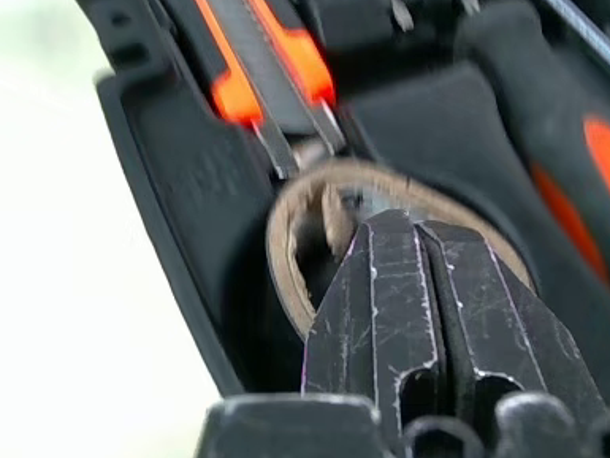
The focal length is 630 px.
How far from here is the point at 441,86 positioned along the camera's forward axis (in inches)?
5.65

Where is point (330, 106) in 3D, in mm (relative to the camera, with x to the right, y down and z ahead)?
(6, -29, 149)

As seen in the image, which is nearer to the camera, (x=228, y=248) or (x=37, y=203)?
(x=228, y=248)

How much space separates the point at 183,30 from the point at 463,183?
0.277 feet

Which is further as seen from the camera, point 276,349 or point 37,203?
point 37,203

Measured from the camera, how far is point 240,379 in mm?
104

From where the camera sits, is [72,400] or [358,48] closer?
[72,400]

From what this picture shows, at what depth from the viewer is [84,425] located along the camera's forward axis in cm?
12.4

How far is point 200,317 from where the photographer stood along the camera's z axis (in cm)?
10.9

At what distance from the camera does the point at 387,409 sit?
5.8 cm

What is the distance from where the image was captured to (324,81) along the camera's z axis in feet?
0.492

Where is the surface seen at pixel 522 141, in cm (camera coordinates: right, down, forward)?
(4.8, -1.9, 13.3)

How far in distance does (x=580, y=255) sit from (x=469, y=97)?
46 millimetres

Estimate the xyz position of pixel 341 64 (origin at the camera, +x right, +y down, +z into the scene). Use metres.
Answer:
(0.010, -0.043, 0.160)

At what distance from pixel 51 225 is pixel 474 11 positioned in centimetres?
11.8

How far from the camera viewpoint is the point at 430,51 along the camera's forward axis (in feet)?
0.539

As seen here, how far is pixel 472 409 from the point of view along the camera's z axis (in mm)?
61

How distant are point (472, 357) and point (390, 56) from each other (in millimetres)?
117

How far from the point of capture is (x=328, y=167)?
0.126m

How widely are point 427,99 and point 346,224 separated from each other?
4.0cm
